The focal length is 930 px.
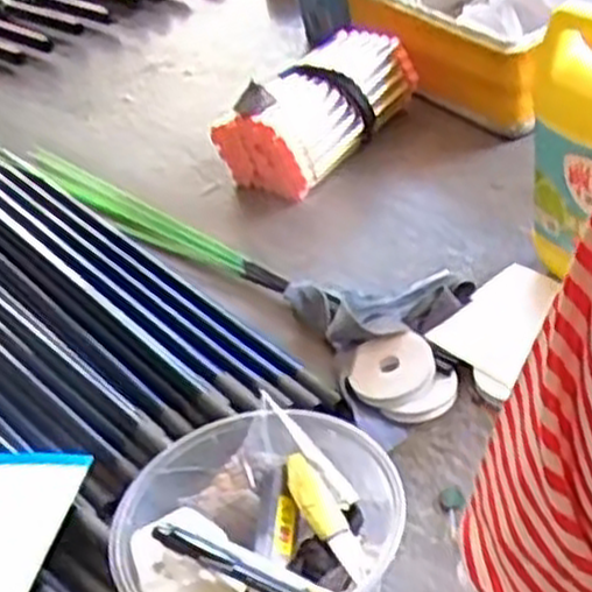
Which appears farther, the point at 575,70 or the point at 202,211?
the point at 202,211

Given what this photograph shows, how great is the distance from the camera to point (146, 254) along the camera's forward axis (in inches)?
35.98

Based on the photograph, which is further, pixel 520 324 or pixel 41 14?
pixel 41 14

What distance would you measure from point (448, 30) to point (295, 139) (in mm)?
241

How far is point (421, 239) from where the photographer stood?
88.3cm

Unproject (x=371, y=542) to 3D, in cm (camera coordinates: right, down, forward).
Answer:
(4.7, 15.6, 57.8)

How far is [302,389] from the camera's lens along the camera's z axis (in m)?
0.726

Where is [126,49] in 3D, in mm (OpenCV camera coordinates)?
(-239, -350, 1430)

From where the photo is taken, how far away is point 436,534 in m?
0.603

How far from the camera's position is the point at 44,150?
1.154 m

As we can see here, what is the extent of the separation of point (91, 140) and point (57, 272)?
326 mm

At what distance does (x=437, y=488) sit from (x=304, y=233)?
1.193ft

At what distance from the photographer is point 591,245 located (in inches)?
10.92

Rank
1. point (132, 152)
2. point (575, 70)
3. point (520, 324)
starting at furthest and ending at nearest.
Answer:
point (132, 152) > point (520, 324) > point (575, 70)

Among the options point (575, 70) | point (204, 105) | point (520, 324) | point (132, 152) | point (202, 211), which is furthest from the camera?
point (204, 105)

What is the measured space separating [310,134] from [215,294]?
0.213 m

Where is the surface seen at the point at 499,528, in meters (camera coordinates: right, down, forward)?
(0.075, 0.085, 0.331)

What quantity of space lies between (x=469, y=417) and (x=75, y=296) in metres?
0.375

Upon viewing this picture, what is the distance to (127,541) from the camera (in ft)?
1.760

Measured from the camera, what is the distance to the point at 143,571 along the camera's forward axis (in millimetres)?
535

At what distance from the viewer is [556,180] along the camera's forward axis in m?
0.719

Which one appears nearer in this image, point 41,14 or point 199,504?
point 199,504

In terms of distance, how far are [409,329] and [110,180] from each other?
0.481 metres
